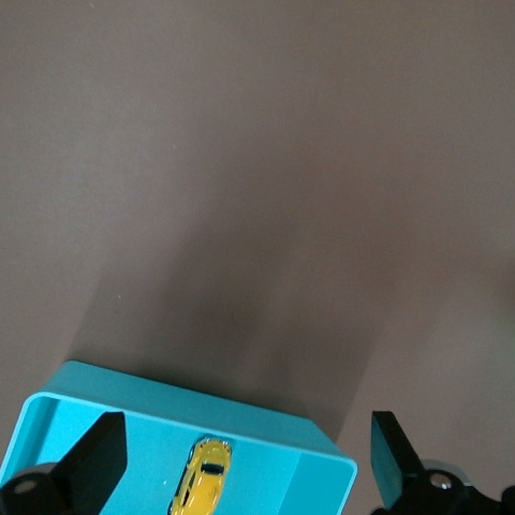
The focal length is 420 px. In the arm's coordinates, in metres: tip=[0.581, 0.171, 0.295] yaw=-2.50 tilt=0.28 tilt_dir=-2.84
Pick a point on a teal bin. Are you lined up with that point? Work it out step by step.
Teal bin: pixel (197, 398)
Where the gripper would land: (193, 272)
Offset right in the picture ≈ -0.005 m
Offset up in the picture ≈ -0.134 m
Picture right, in the arm's axes = (cos(yaw), sin(yaw)) = (cos(-2.50), sin(-2.50)) = (-0.801, -0.598)
Picture up, in the arm's axes = (-sin(yaw), cos(yaw)) = (0.598, -0.801)
Move = offset right × picture right + offset up × picture up = -0.005 × (-0.801, -0.598) + (-0.134) × (0.598, -0.801) = (-0.076, 0.110) m
Goal = tip + move = (0.581, 0.171) + (-0.076, 0.110) = (0.505, 0.281) m
Distance to move = √((-0.076)² + 0.110²) = 0.134 m
Lined up (within 0.02 m)? 0.134 ≥ 0.02, so no
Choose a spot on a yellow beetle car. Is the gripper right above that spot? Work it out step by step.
Yellow beetle car: pixel (202, 479)
Where the gripper would land: (193, 272)
Offset right in the picture ≈ -0.007 m (measured parallel to the ground, though from here the point appears right of the landing spot)
Offset up in the picture ≈ -0.215 m
Picture right, in the arm's axes = (cos(yaw), sin(yaw)) = (cos(-2.50), sin(-2.50)) = (-0.801, -0.598)
Picture up, in the arm's axes = (-sin(yaw), cos(yaw)) = (0.598, -0.801)
Move = offset right × picture right + offset up × picture up = -0.007 × (-0.801, -0.598) + (-0.215) × (0.598, -0.801) = (-0.123, 0.176) m
Goal = tip + move = (0.581, 0.171) + (-0.123, 0.176) = (0.458, 0.347) m
Distance to move = √((-0.123)² + 0.176²) = 0.215 m
Lined up (within 0.02 m)? 0.215 ≥ 0.02, so no
